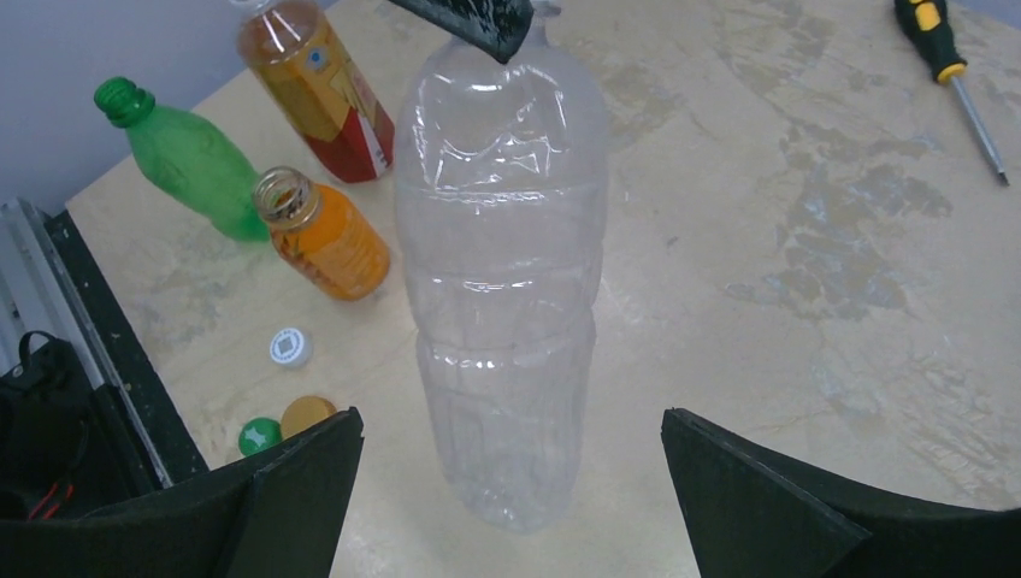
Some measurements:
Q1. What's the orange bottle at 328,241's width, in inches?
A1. approx. 2.3 in

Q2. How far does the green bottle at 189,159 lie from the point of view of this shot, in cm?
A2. approx. 37.1 cm

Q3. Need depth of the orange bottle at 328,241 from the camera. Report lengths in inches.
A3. approx. 14.0 in

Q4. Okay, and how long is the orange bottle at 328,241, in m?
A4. approx. 0.117 m

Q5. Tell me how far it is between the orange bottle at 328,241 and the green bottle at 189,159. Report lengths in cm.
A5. approx. 12.3 cm

